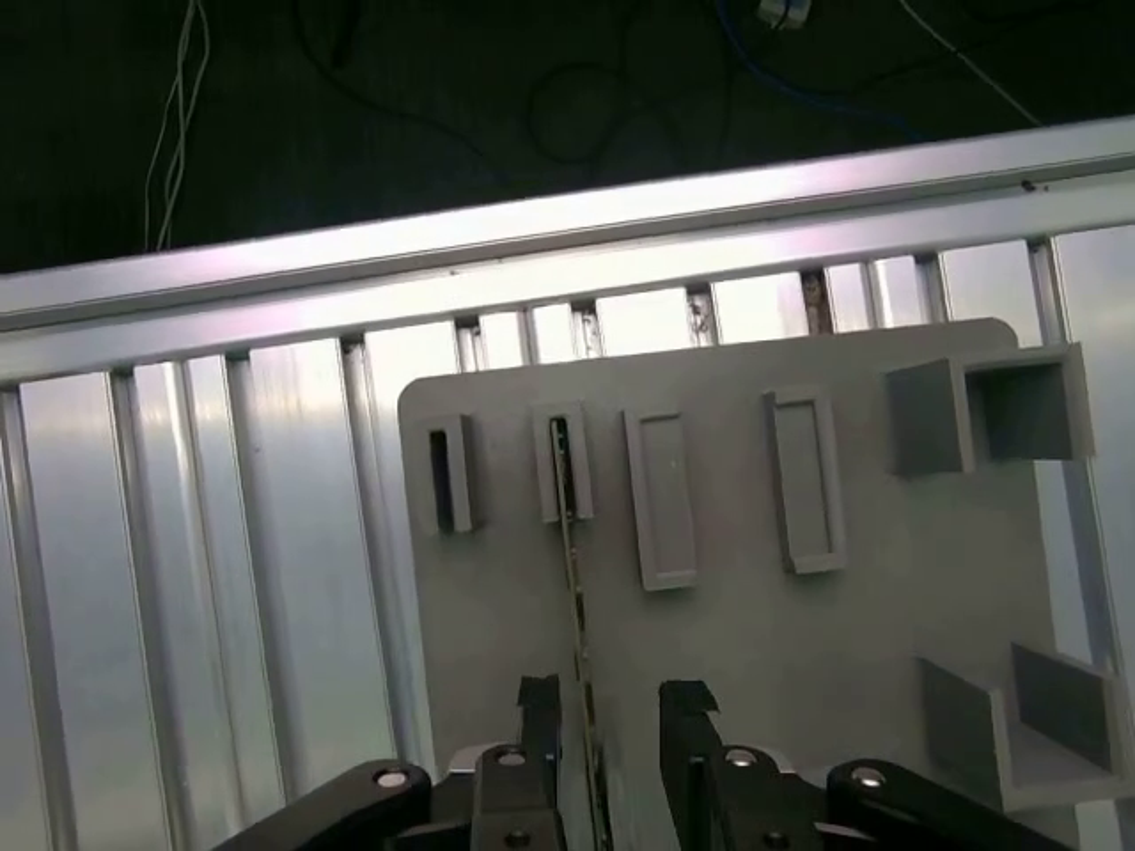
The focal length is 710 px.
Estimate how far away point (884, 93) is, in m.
1.09
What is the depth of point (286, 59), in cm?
108.2
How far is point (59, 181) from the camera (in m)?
1.09
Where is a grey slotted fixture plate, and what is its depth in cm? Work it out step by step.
Location: (809, 660)
Edge pixels: (423, 628), (1043, 557)
Apparent span = sqrt((1043 - 423)**2 + (628 - 557)**2) = 624 px
Real span ~ 20.6 cm
Distance from the camera = focal length * real span / apparent span = 710 * 20.6 / 624 = 23.4 cm
